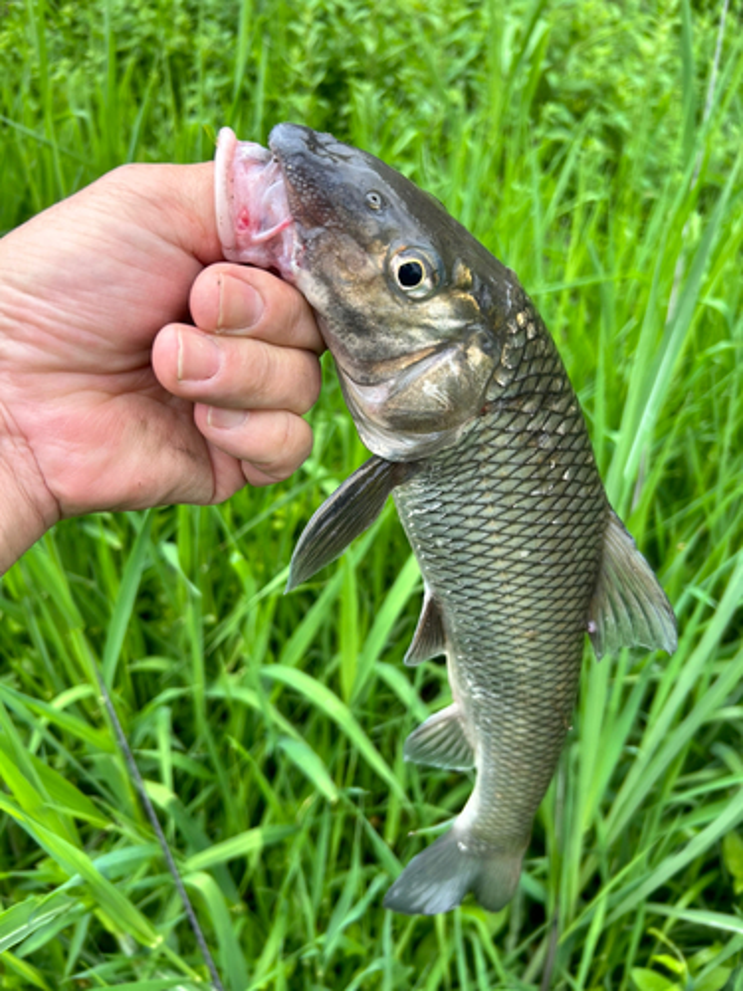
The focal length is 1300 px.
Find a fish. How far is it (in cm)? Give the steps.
Position in the image: (454, 480)
Opposite edges: (329, 135), (508, 902)
Size in the image = sqrt((508 - 329)**2 + (902 - 135)**2) = 788 px
Real size ~ 26.5 cm
Distance = focal length * real size / size in the image = 1300 * 26.5 / 788 = 43.7 cm
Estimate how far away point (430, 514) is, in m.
0.45
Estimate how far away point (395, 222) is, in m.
0.41
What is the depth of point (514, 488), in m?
0.44
